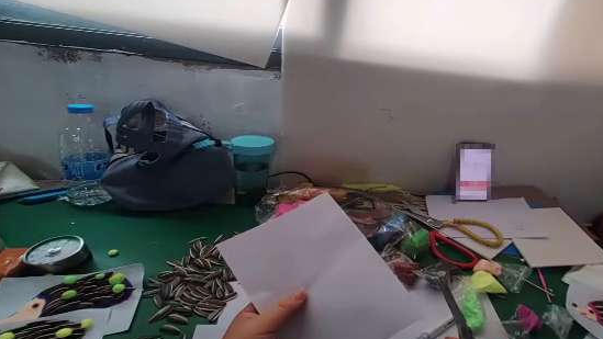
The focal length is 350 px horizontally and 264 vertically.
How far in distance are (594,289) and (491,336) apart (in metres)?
0.225

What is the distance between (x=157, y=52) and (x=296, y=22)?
243 mm

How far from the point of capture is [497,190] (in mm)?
741

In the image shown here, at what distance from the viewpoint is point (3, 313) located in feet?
1.715

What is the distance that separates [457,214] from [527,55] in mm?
437

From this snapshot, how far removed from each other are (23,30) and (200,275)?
1.917 feet

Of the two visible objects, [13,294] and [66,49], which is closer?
[13,294]

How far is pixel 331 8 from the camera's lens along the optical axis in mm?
545

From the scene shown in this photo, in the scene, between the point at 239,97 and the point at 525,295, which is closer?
the point at 525,295

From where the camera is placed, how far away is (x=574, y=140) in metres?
0.662

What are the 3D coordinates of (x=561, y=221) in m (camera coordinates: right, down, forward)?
(0.515, 0.143, 0.618)

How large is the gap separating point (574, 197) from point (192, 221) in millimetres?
850

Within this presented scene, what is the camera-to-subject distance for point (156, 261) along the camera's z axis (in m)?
0.589

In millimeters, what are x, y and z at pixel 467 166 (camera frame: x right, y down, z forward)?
(360, -7, 708)

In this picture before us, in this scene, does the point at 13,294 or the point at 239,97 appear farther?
the point at 239,97

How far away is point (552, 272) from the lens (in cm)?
53.7

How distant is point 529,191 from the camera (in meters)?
0.721

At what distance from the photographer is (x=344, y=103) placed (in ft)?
2.165

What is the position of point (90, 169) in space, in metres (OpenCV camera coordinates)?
(-0.344, -0.006, 0.706)

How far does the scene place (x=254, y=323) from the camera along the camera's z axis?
392mm

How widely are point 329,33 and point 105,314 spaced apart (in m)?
0.595
